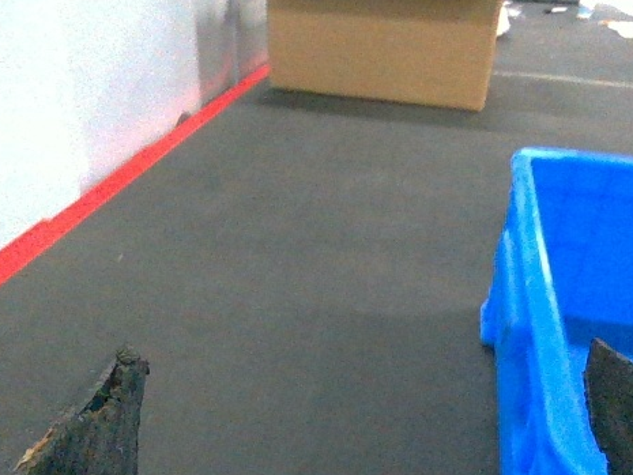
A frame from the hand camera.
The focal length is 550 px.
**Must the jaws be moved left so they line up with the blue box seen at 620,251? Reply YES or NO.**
NO.

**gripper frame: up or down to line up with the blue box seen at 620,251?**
down

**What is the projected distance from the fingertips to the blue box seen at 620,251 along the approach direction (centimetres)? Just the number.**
32.7

